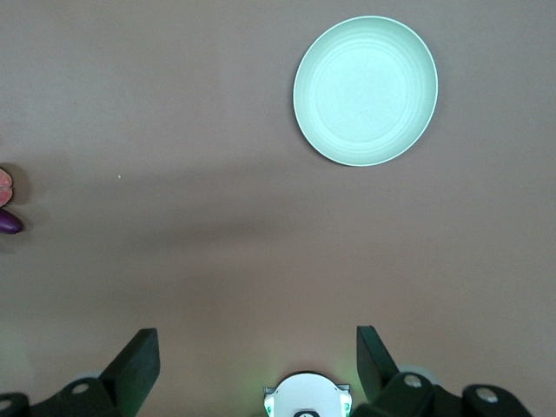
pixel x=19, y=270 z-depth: 67 cm
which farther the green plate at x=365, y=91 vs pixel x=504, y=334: Pixel x=504, y=334
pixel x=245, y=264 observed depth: 65 cm
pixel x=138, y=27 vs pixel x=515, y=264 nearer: Pixel x=138, y=27
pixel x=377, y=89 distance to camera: 54 cm
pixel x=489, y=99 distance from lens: 54 cm
